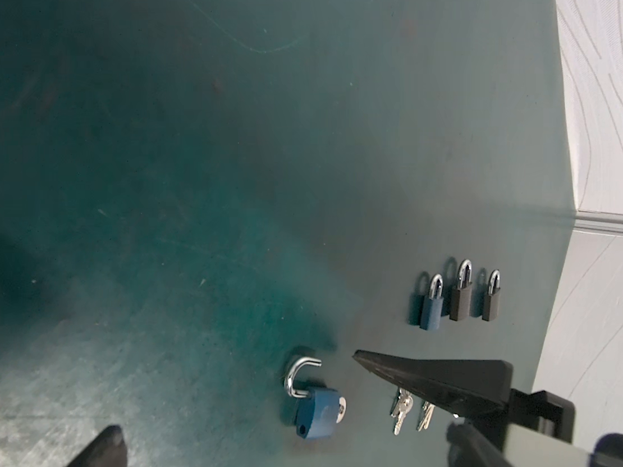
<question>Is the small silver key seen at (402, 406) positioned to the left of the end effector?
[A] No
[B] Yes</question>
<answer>[A] No</answer>
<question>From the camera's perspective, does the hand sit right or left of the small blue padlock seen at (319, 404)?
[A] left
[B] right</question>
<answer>[A] left</answer>
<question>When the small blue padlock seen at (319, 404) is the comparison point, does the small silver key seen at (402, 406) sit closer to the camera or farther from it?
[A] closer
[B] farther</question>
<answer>[B] farther</answer>
